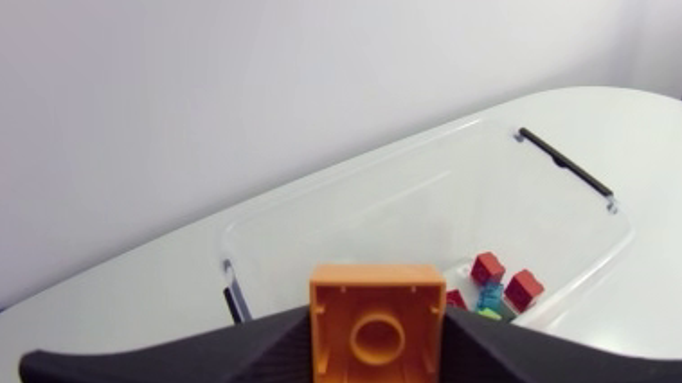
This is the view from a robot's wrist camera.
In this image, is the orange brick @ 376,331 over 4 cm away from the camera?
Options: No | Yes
Yes
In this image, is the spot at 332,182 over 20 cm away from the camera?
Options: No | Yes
Yes
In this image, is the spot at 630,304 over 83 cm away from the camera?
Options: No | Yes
No
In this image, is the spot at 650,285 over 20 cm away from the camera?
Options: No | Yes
Yes
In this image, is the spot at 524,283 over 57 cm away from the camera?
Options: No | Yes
No
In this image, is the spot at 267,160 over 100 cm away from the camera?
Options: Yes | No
No
